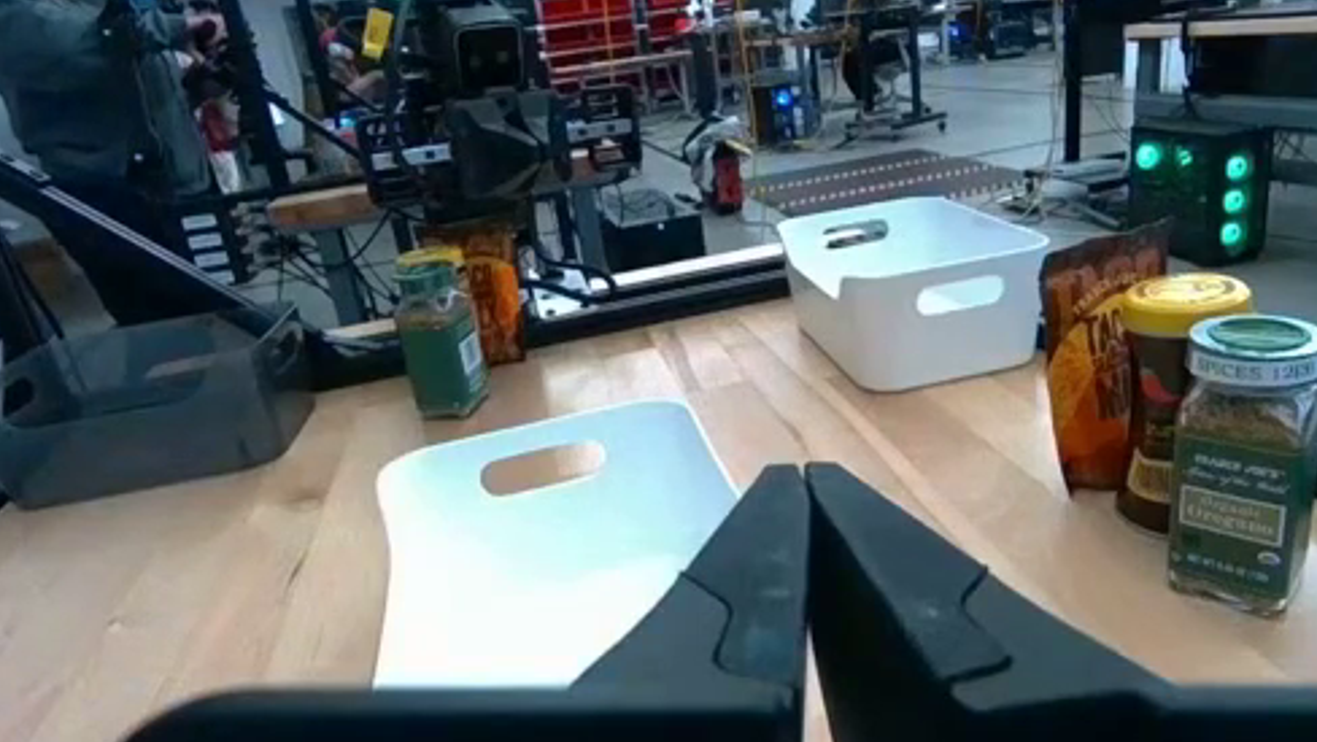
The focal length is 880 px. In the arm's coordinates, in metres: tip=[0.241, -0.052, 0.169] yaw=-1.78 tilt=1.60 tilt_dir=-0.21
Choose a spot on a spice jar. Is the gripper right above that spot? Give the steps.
Spice jar: at (1250, 427)
Going straight down, the gripper lands: below the image
Offset right in the image ≈ 0.176 m
Offset up in the image ≈ 0.191 m
Image right, in the arm's axes = (cos(yaw), sin(yaw)) = (cos(-1.78), sin(-1.78)) = (-0.208, -0.978)
Image up, in the arm's axes = (-sin(yaw), cos(yaw)) = (0.978, -0.208)
Move = offset right × image right + offset up × image up = 0.176 × (-0.208, -0.978) + 0.191 × (0.978, -0.208) = (0.150, -0.212) m
New position = tip + move = (0.241, -0.052) + (0.150, -0.212) = (0.391, -0.264) m
Length of the move = √(0.150² + (-0.212)²) = 0.260 m
Lined up (within 0.02 m)? 0.260 ≥ 0.02, so no
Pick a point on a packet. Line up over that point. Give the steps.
Packet: at (1105, 265)
Going straight down, the gripper lands: below the image
Offset right in the image ≈ 0.169 m
Offset up in the image ≈ 0.299 m
Image right, in the arm's axes = (cos(yaw), sin(yaw)) = (cos(-1.78), sin(-1.78)) = (-0.208, -0.978)
Image up, in the arm's axes = (-sin(yaw), cos(yaw)) = (0.978, -0.208)
Move = offset right × image right + offset up × image up = 0.169 × (-0.208, -0.978) + 0.299 × (0.978, -0.208) = (0.257, -0.227) m
New position = tip + move = (0.241, -0.052) + (0.257, -0.227) = (0.498, -0.279) m
Length of the move = √(0.257² + (-0.227)²) = 0.343 m
Lined up before the move (within 0.02 m)? 0.343 ≥ 0.02, so no
